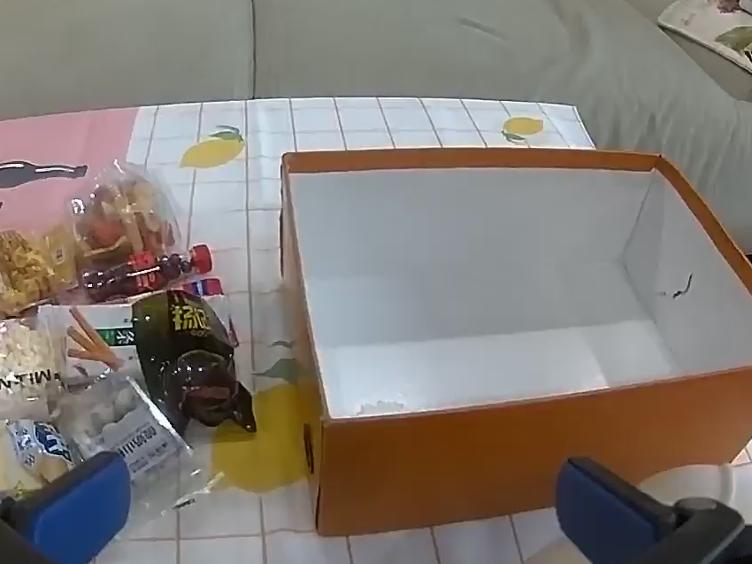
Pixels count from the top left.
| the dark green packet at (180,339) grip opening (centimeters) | 6.2 |
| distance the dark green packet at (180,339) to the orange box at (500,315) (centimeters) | 23.8 |
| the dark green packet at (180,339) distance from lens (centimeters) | 41.4 |
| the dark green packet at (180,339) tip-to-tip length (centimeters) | 9.0 |
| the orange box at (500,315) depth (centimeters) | 49.7 |
